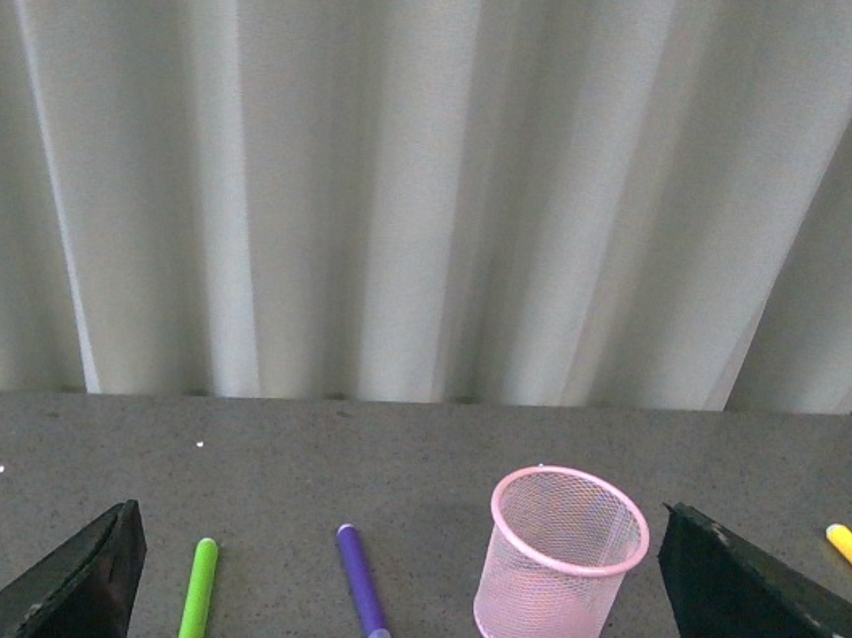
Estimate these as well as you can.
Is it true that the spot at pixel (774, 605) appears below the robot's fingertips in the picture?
Yes.
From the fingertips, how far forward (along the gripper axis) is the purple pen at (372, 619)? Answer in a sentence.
The along-axis distance from the fingertips to the purple pen at (372, 619) works out to 0.206 m.
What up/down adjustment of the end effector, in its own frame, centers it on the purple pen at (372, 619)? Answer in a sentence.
For the arm to point straight at the purple pen at (372, 619), its up/down shift in the tool frame is 0.261 m down.
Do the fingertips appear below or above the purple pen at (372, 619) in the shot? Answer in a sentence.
In the shot, the fingertips are above the purple pen at (372, 619).
